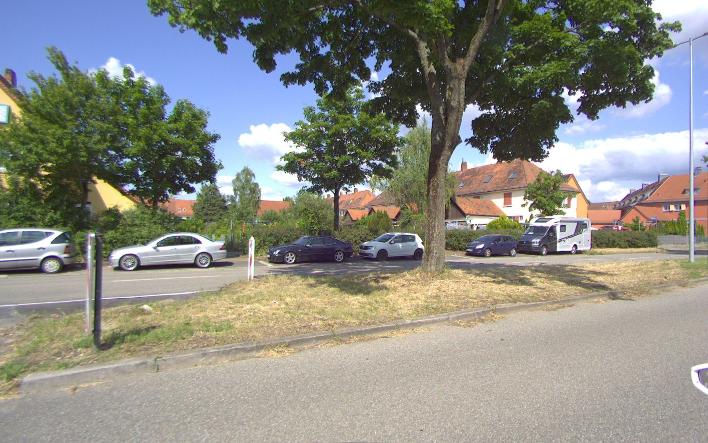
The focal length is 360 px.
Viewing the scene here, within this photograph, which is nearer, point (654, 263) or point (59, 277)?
point (59, 277)

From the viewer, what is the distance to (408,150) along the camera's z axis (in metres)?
38.9

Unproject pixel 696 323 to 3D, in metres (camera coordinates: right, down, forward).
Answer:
(5.35, 1.50, 5.71)

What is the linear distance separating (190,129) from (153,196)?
3.88 meters

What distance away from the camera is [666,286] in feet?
31.3

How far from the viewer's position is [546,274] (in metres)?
9.55

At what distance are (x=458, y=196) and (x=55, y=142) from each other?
1462 inches

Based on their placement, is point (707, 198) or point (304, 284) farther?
point (707, 198)

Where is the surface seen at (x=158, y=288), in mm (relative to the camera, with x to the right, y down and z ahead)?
(-4761, 1467, 8697)

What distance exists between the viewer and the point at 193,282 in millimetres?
9487

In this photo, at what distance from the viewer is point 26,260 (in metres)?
12.9

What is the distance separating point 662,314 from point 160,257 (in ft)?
51.9

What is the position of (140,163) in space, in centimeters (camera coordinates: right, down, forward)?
(-961, -258, 1615)

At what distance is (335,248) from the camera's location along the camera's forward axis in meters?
19.1

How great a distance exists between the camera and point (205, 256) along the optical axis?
619 inches

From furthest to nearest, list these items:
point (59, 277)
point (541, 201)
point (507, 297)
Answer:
point (541, 201), point (59, 277), point (507, 297)

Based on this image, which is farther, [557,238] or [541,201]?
[541,201]

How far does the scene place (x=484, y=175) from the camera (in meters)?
48.1

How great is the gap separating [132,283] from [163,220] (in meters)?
9.02

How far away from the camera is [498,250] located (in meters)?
26.8

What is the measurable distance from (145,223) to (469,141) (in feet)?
47.8

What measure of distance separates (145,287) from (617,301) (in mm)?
10374

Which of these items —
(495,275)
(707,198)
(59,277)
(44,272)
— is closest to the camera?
(495,275)
